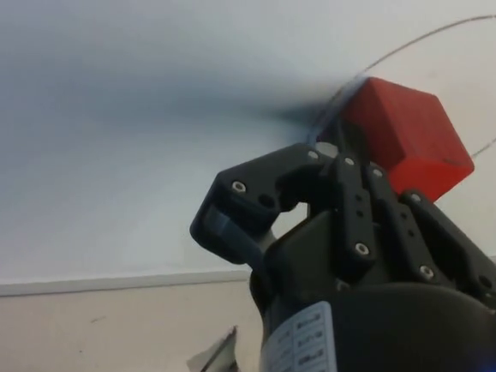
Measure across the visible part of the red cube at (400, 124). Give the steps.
True size ≈ 6.6 cm
Edge pixels: (367, 80), (449, 189)
Apparent size = √((449 - 367)² + (189 - 80)²) = 136 px
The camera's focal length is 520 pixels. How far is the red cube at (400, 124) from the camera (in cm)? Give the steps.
Depth = focal length × true size / apparent size = 520 × 6.6 / 136 = 25.2 cm
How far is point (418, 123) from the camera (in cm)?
24.6
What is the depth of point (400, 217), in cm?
16.7
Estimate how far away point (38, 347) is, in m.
0.480
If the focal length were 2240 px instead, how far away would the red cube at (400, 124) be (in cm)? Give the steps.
Depth = focal length × true size / apparent size = 2240 × 6.6 / 136 = 108.7 cm
